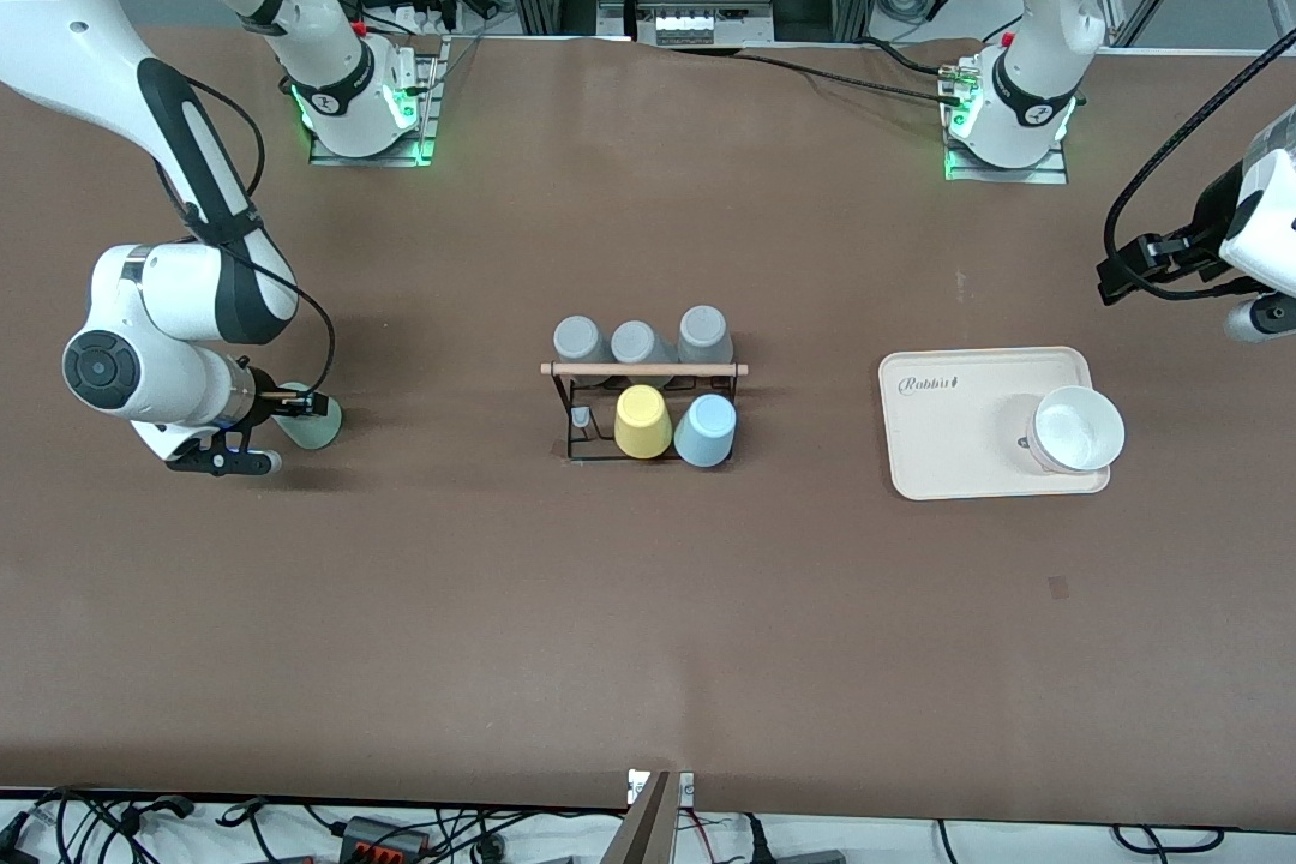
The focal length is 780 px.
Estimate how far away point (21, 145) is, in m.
1.29
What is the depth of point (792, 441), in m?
1.12
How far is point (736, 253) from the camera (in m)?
1.21
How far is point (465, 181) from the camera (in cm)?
125.8
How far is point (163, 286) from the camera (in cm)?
73.5
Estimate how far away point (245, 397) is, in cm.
86.8
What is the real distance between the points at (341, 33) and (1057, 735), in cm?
134.8
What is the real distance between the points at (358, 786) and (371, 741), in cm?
5.3
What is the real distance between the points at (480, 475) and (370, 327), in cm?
29.7
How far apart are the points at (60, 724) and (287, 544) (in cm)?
34.0
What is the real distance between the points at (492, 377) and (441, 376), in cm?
7.8
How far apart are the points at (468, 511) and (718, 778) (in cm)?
47.8
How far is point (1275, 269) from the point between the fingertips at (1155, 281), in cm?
21.3
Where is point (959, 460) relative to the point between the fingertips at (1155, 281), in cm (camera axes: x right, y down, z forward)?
-1.9, 17.1, 41.9
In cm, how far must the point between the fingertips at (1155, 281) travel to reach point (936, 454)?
45.5
